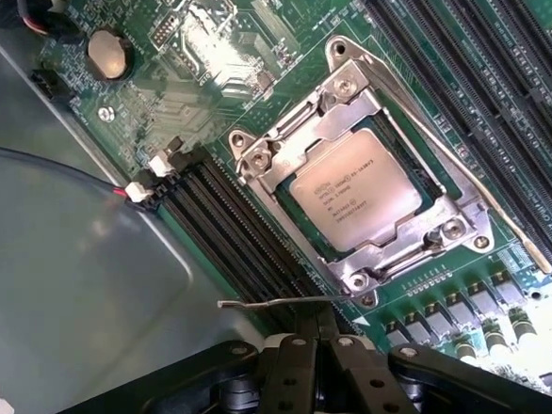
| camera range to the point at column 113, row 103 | 0.182m. |
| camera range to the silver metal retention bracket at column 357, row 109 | 0.139m. |
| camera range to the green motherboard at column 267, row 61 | 0.151m. |
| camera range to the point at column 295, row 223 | 0.171m. |
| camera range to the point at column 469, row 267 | 0.153m. |
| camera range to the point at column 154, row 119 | 0.177m. |
